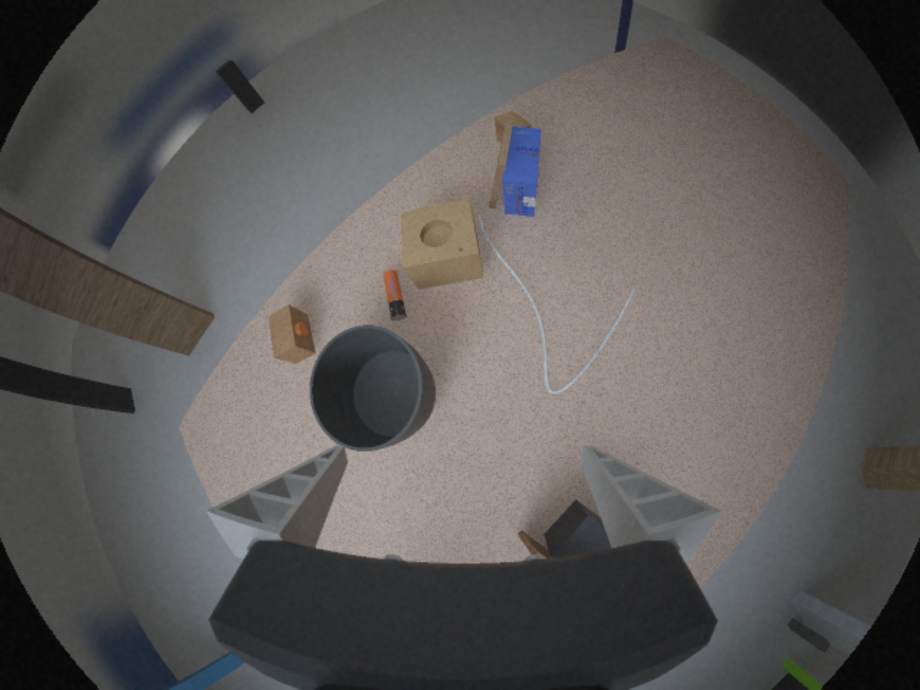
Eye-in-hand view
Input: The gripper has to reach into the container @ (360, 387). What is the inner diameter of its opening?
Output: Approx. 128 millimeters.
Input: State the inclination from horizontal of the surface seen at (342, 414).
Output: Approx. 84 deg.
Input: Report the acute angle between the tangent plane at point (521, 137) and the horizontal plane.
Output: Approx. 0 deg.
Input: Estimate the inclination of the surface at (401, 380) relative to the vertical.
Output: Approx. 90 deg.
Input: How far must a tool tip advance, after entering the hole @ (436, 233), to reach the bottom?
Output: Approx. 14 millimeters.
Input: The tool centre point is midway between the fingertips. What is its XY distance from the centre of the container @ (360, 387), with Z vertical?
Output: Approx. 140 millimeters.
